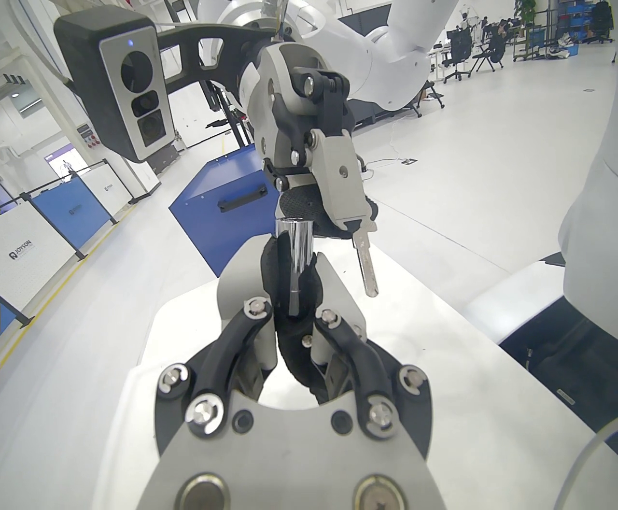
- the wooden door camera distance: Not visible
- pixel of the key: (368, 271)
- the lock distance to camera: 0.11 m
